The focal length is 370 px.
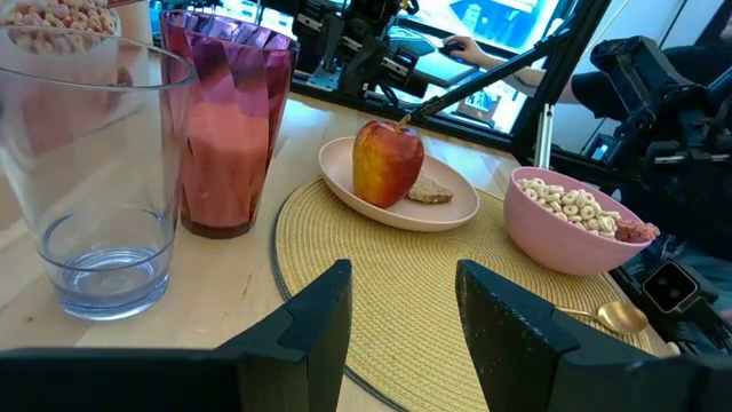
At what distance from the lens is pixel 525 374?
6.8 centimetres

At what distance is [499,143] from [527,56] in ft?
0.56

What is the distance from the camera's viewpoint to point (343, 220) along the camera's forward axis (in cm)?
38.1

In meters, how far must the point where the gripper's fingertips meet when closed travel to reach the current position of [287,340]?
0.05

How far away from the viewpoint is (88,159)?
164mm

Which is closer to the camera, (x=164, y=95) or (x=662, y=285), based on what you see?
(x=164, y=95)

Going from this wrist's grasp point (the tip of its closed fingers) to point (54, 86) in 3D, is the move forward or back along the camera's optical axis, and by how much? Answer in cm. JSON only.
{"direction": "forward", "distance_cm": 3.3}

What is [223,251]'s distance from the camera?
301 millimetres

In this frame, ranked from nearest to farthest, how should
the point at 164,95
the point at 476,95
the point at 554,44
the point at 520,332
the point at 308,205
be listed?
1. the point at 520,332
2. the point at 164,95
3. the point at 308,205
4. the point at 554,44
5. the point at 476,95

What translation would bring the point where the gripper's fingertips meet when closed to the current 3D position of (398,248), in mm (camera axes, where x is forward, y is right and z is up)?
(258, 19, -20)

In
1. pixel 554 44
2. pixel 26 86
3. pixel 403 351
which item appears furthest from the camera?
pixel 554 44

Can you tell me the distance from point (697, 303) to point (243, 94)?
45.8 cm

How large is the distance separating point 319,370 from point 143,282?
0.20m

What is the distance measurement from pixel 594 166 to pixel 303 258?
0.72 meters

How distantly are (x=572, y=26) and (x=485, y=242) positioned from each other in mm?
466

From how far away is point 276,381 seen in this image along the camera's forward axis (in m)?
0.05

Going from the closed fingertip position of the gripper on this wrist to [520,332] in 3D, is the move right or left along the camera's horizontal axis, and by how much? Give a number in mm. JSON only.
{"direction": "right", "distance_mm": 18}

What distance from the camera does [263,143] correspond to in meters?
0.28

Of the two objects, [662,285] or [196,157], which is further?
[662,285]

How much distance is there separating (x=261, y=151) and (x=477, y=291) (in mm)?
226

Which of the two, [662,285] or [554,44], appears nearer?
[662,285]

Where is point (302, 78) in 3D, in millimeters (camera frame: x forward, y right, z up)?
(725, -132, 258)

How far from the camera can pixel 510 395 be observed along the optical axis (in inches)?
2.89

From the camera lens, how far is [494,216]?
49.3 centimetres

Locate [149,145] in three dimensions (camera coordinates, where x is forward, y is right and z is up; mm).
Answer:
(178, -106, 31)

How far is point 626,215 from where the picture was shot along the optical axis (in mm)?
439

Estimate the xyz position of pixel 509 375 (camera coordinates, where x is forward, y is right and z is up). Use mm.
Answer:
(74, 28, -33)
